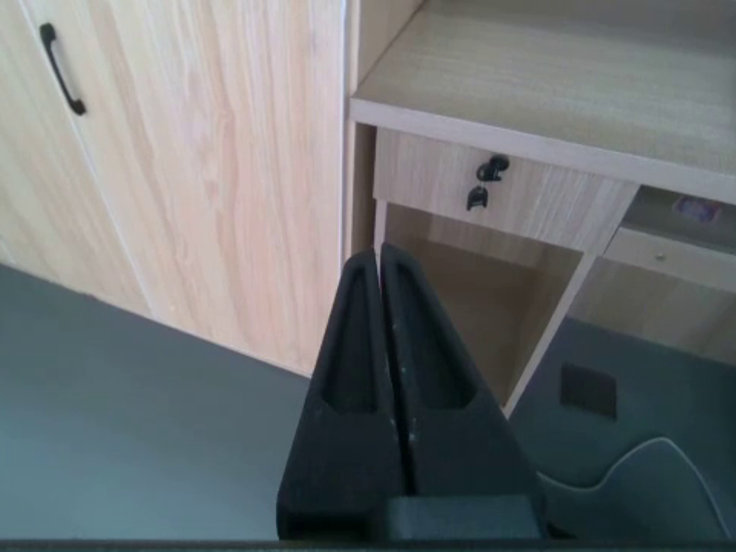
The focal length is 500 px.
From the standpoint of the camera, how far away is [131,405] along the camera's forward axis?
0.974 meters

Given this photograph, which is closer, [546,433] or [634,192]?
[634,192]

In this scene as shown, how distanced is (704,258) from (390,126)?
386 millimetres

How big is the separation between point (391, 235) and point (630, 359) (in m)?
0.790

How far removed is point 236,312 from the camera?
919 mm

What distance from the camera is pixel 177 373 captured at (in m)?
1.028

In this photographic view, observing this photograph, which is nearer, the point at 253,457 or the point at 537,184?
the point at 537,184

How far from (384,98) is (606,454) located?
888 millimetres

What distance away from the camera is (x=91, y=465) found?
35.15 inches

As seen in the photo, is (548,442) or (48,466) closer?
(48,466)

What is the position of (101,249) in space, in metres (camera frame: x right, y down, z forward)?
(-0.503, -0.050, 0.906)

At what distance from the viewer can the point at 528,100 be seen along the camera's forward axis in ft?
1.897

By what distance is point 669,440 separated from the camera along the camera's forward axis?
42.71 inches

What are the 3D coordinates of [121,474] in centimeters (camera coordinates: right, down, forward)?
(-45.9, 37.2, 88.8)

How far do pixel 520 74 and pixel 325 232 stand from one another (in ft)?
1.040

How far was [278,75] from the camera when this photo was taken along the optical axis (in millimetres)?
562

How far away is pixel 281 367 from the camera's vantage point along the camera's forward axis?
3.365 feet

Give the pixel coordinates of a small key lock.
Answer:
(485,174)
